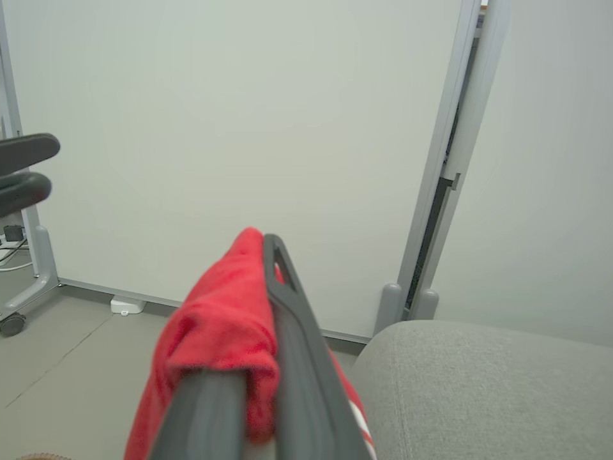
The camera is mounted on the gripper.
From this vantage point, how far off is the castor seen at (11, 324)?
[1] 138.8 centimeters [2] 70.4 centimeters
2
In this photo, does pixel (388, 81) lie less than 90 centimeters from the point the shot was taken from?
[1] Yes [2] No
1
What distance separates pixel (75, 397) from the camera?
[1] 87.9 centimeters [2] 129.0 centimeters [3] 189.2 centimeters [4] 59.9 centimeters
4
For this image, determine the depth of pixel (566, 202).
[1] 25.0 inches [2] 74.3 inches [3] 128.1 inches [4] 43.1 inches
1
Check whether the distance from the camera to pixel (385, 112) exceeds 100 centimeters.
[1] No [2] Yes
1
